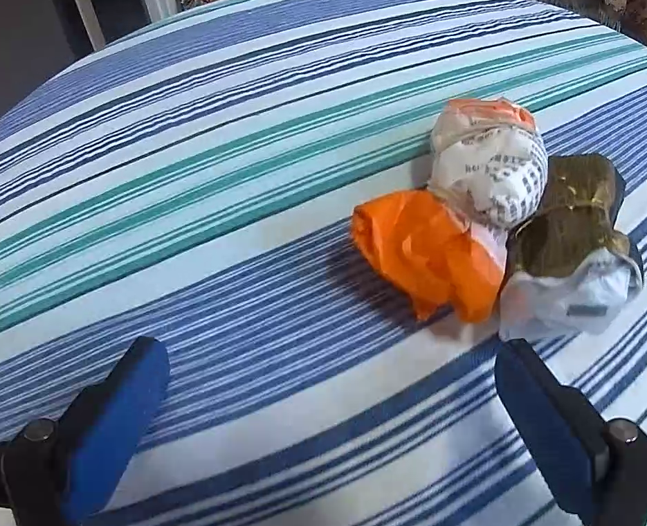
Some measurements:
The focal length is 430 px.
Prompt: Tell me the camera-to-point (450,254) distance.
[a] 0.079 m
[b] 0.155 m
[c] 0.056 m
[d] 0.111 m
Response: [d] 0.111 m

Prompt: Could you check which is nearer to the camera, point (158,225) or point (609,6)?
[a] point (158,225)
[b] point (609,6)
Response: [a] point (158,225)

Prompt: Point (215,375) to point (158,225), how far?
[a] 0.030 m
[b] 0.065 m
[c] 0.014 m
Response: [b] 0.065 m

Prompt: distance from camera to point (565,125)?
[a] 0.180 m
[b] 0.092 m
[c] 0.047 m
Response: [a] 0.180 m

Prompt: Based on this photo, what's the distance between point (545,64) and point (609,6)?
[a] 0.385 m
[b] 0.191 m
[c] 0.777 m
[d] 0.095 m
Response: [c] 0.777 m

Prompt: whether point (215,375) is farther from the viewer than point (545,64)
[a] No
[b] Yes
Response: [a] No

